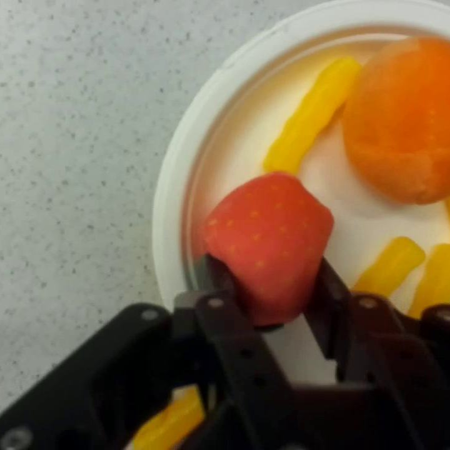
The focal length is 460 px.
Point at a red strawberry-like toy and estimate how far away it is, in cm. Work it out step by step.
Pixel: (267, 229)
Edge pixels: (240, 186), (308, 295)
Size in pixels = √((308 − 240)² + (295 − 186)²) = 128 px
True size ≈ 4.3 cm
Depth = focal length × true size / size in pixels = 460 × 4.3 / 128 = 15.5 cm
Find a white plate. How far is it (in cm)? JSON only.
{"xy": [242, 107], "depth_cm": 17.1}
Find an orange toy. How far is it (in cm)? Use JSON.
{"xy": [431, 111], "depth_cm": 14.2}
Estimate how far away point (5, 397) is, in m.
0.192
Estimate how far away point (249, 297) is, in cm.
14.9
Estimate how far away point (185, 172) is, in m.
0.171
